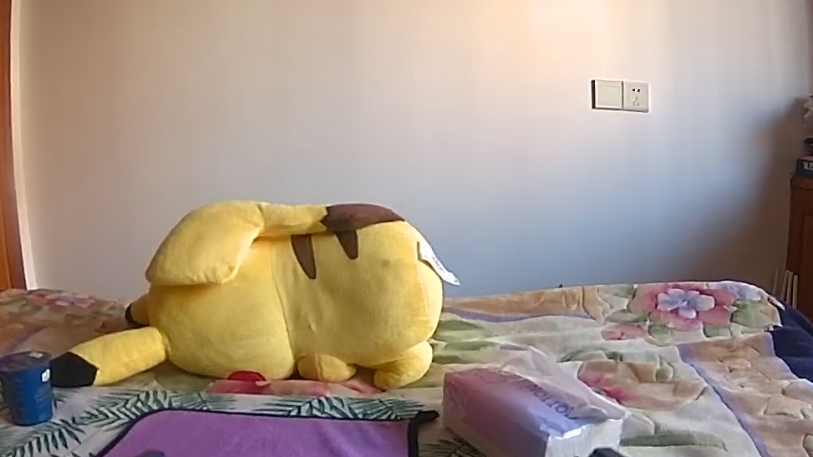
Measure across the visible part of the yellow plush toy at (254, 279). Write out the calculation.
Real size ≈ 20.7 cm
Endpoints: (254, 371), (255, 202)
Apparent size = √((255 - 254)² + (371 - 202)²) = 169 px
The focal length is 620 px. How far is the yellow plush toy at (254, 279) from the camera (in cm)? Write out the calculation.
Depth = focal length · real size / apparent size = 620 · 20.7 / 169 = 75.9 cm
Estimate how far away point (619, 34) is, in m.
1.493
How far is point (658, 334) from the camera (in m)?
0.849
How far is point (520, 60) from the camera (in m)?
1.548
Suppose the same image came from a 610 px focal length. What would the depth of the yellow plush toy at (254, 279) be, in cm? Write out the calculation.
Depth = focal length · real size / apparent size = 610 · 20.7 / 169 = 74.7 cm
